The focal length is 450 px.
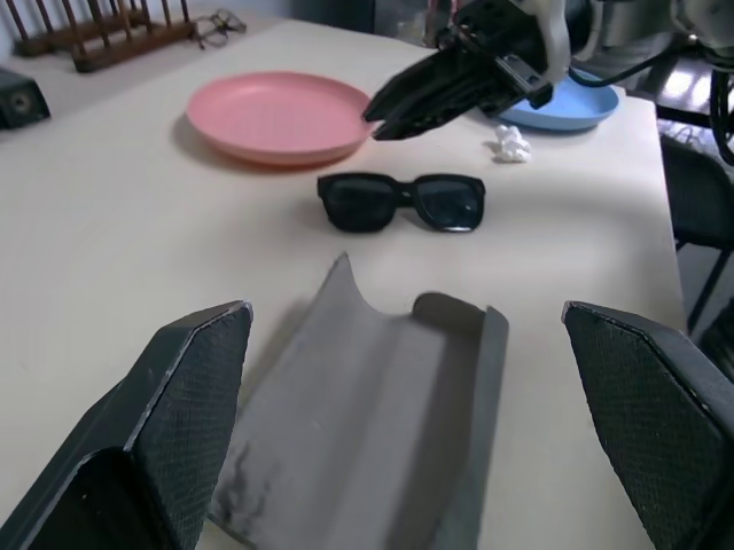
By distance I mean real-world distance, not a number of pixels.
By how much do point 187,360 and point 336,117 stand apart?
46.3cm

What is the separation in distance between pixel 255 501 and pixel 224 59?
2.017 ft

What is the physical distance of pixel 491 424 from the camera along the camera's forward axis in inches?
8.83

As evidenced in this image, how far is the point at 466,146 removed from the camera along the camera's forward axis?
1.572 feet

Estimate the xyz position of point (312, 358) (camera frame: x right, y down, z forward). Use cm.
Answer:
(-3.1, 4.9, 26.3)

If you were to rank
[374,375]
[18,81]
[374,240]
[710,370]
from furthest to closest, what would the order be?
1. [18,81]
2. [374,240]
3. [374,375]
4. [710,370]

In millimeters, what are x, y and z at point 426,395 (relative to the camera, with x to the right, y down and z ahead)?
(33, 68, 249)

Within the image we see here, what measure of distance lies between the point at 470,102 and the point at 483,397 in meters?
0.195

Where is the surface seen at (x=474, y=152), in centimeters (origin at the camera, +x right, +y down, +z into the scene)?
(11.2, -12.6, 46.7)

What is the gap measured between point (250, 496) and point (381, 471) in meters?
0.062

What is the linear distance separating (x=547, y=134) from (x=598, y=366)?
0.491 meters

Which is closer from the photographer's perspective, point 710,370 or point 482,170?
point 710,370

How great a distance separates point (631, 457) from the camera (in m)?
0.076

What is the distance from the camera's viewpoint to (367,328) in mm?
282

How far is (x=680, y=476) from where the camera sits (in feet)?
0.210

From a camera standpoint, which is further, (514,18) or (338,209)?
(338,209)

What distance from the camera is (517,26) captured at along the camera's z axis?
0.268m

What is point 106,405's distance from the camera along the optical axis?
6.3cm

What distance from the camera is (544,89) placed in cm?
28.2

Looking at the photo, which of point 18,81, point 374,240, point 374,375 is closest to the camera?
point 374,375

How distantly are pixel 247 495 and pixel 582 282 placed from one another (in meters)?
0.266

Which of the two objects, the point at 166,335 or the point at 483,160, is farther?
the point at 483,160

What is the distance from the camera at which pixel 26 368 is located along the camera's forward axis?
9.60 inches
